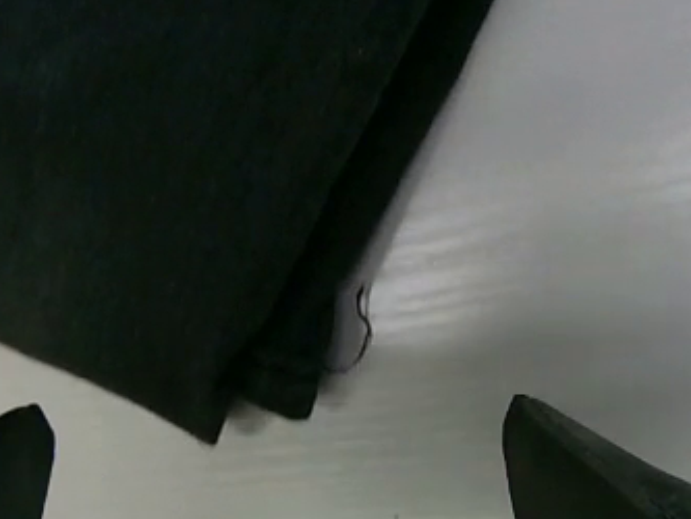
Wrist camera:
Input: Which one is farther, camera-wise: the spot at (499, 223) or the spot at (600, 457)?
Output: The spot at (499, 223)
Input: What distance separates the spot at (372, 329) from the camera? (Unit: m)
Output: Approximately 0.214 m
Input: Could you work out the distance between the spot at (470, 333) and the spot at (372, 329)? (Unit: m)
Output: Approximately 0.026 m
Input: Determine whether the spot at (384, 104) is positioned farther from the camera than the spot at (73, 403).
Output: Nope
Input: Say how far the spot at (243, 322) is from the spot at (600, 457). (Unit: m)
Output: Approximately 0.107 m
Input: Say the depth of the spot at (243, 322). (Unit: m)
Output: Approximately 0.200 m
